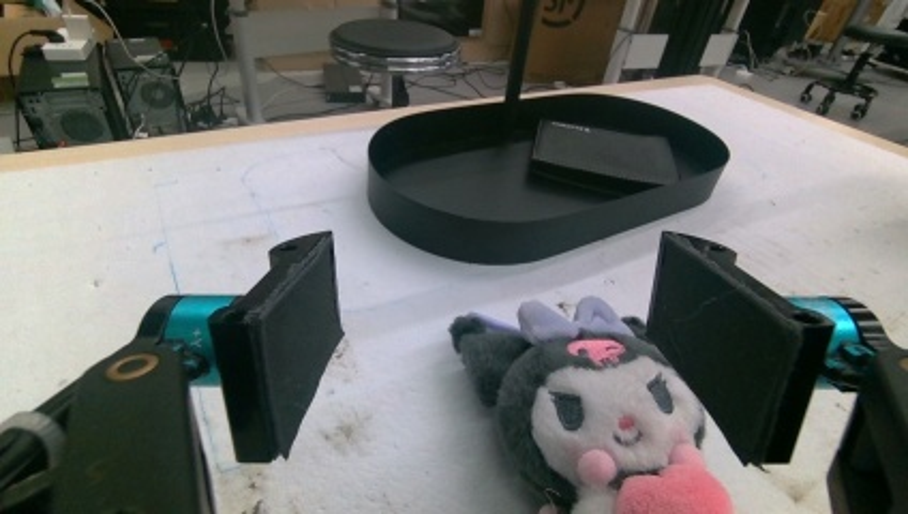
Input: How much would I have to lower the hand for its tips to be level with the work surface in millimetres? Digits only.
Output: 91
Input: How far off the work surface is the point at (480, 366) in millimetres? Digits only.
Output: 25
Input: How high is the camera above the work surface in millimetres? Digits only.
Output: 166
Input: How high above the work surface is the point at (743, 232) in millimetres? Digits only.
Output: 0
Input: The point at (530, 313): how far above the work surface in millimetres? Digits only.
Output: 39
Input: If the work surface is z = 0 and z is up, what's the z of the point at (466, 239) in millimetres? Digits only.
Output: 17
